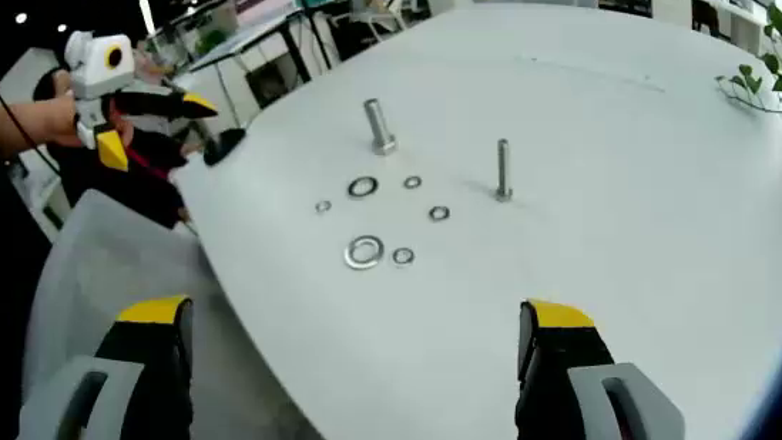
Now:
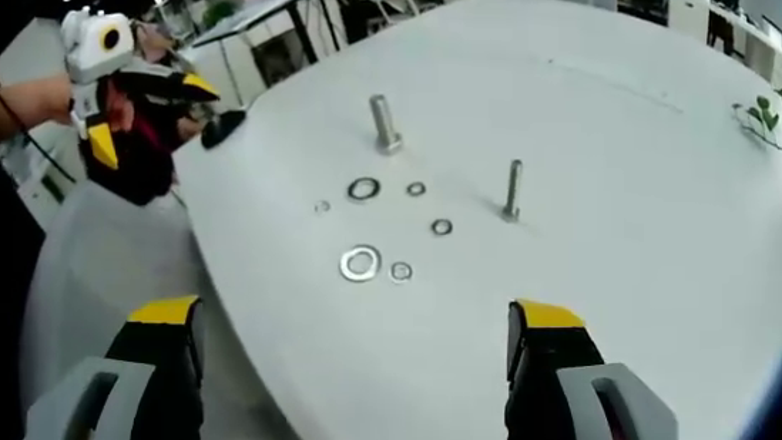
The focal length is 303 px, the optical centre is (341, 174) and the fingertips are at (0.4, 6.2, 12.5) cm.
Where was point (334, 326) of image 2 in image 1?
[341, 314]
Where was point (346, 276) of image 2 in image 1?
[350, 265]
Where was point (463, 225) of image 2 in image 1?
[460, 210]
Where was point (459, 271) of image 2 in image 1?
[458, 251]
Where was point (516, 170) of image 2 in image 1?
[503, 149]
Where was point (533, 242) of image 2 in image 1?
[527, 221]
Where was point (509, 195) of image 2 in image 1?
[500, 177]
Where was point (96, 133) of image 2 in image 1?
[105, 138]
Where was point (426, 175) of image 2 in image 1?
[421, 169]
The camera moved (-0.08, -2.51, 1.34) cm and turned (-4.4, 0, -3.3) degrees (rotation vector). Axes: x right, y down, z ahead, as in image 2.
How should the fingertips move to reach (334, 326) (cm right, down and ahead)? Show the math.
Same point in image 1: (341, 314)
Lens distortion: too large to triangulate
Estimated depth ≈ 20.4 cm
Right of the camera ≈ -0.6 cm
Down from the camera ≈ 11.3 cm
From the fingertips = (right, down, depth) − fingertips = (-0.6, 11.3, 20.4) − (0.4, 6.2, 12.5) = (-1.0, 5.1, 7.9) cm
Between the fingers? no
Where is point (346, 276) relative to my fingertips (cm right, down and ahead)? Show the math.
Same point in image 1: (350, 265)
Lens distortion: small
Corrected for the turn = (350, 265) rotated by (4.4, 0, 3.3) degrees = (345, 241)
Disparity in y = 241 − 276 = -35 px
Pixels from centre = 241 − 174 = 67 px
Depth = (focal length × move down − pixels from centre × move ahead) ÷ disparity = (303 × (-2.51) − 67 × 1.34) ÷ (-35) = (-760.53 − 89.78) ÷ (-35) = -850.31 ÷ (-35) = 24.3 cm
Right of the camera ≈ 0.4 cm
Down from the camera ≈ 8.5 cm
From the fingertips = (right, down, depth) − fingertips = (0.4, 8.5, 24.3) − (0.4, 6.2, 12.5) = (0.0, 2.3, 11.8) cm
Between the fingers? no
